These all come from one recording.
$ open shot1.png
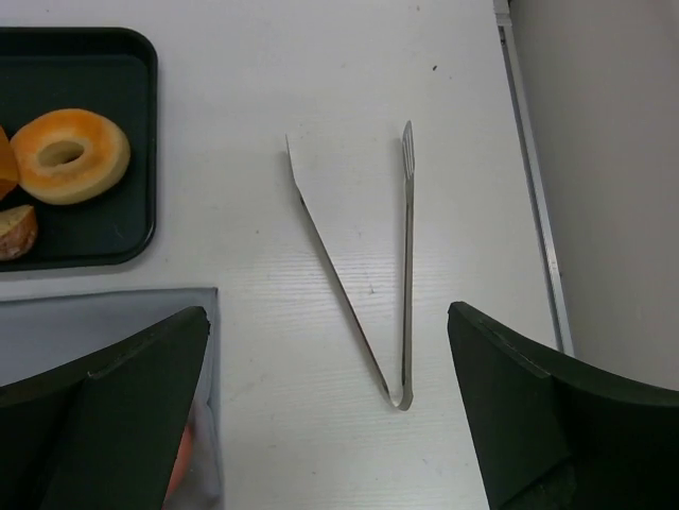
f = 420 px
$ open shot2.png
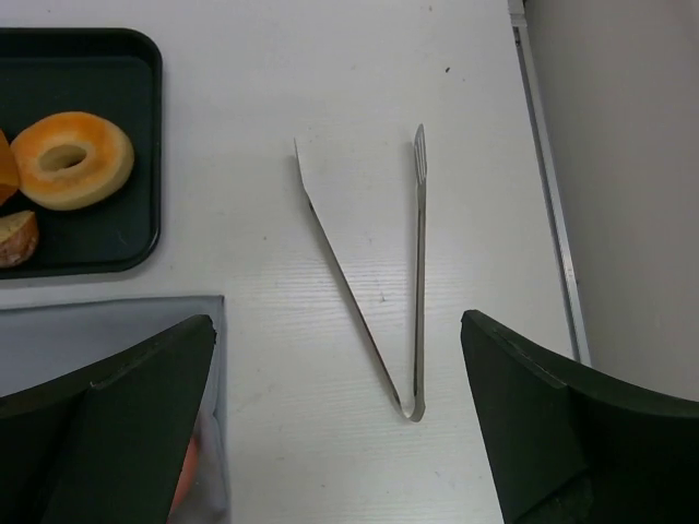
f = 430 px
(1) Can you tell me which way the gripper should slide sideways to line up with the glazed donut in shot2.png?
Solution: left
